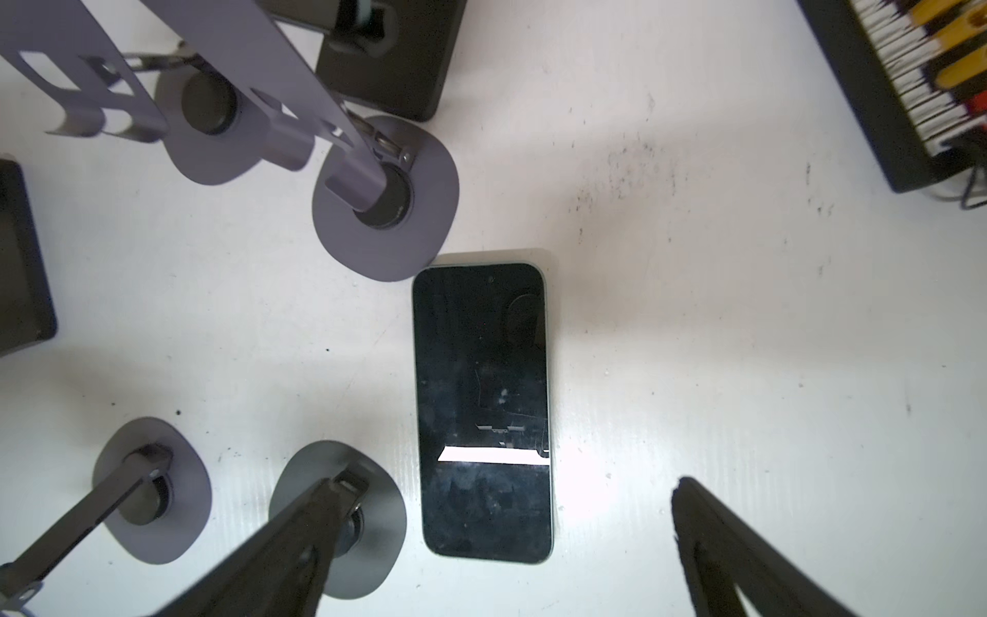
1. 58 mm wide hole, the dark phone at (483,412) pass or not
A. No B. Yes
A
